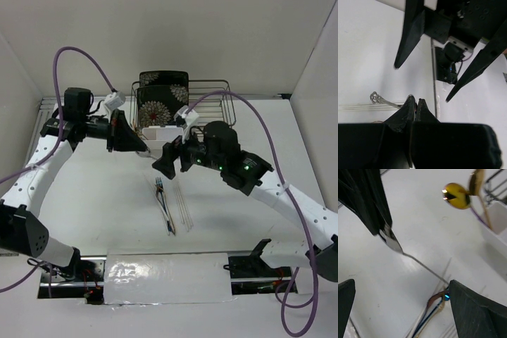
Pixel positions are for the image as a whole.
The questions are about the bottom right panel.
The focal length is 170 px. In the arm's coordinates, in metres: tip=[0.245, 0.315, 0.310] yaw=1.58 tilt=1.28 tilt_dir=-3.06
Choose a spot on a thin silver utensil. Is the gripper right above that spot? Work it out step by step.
Thin silver utensil: at (418, 261)
Where the gripper would land: (435, 314)
Error right in the picture ≈ -0.039 m
Error up in the picture ≈ 0.141 m
Picture right, in the arm's axes = (cos(yaw), sin(yaw)) = (cos(1.58), sin(1.58)) = (-0.009, 1.000)
Picture up, in the arm's axes = (-sin(yaw), cos(yaw)) = (-1.000, -0.009)
Move = error right · picture right + error up · picture up = -0.039 · (-0.009, 1.000) + 0.141 · (-1.000, -0.009) = (-0.141, -0.040) m
New position = tip + move = (0.245, 0.315) + (-0.141, -0.040) = (0.104, 0.275) m
Distance to move = √((-0.141)² + (-0.040)²) = 0.147 m
Lined up (within 0.02 m)? 0.147 ≥ 0.02, so no
